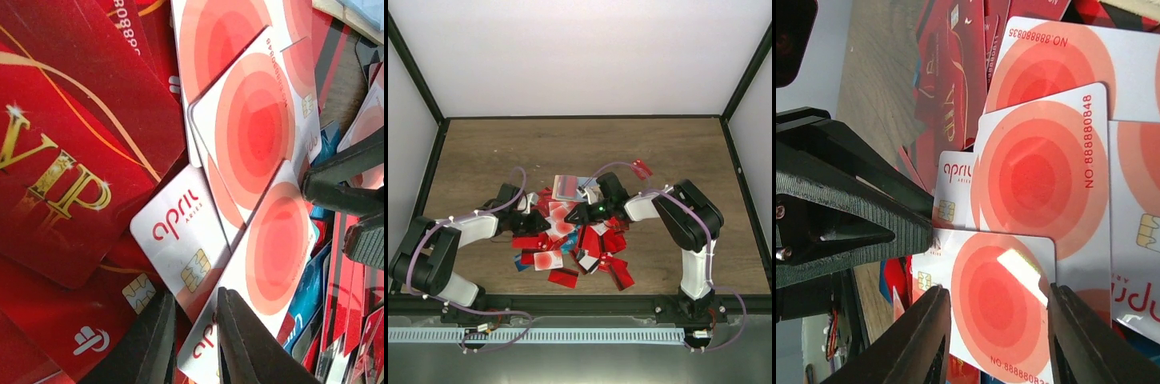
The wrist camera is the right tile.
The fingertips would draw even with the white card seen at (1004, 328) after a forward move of 0.011 m.
